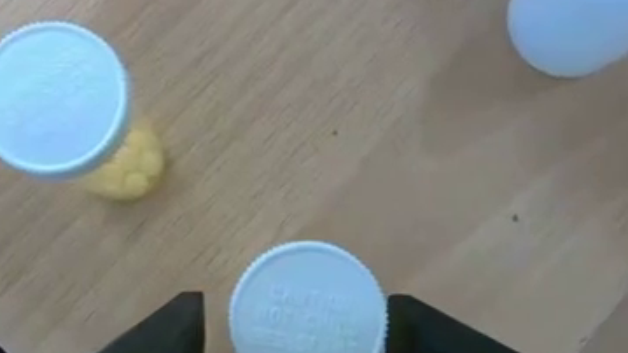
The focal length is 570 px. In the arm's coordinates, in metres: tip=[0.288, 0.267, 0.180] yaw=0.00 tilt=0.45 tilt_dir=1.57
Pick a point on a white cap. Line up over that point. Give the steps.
White cap: pixel (307, 303)
Spot straight below the gripper: (306, 321)
Gap right in the picture ≈ -0.001 m
Gap up in the picture ≈ 0.004 m
Picture right, in the arm's axes = (cos(yaw), sin(yaw)) = (cos(0.00), sin(0.00)) = (1.000, 0.000)
Picture up, in the arm's axes = (-sin(yaw), cos(yaw)) = (0.000, 1.000)
Move = gap right × picture right + gap up × picture up = -0.001 × (1.000, 0.000) + 0.004 × (0.000, 1.000) = (-0.001, 0.004) m
Goal = tip + move = (0.288, 0.267) + (-0.001, 0.004) = (0.287, 0.271) m
Distance to move = √((-0.001)² + 0.004²) = 0.004 m
Lined up already (within 0.02 m)? 0.004 < 0.02, so yes
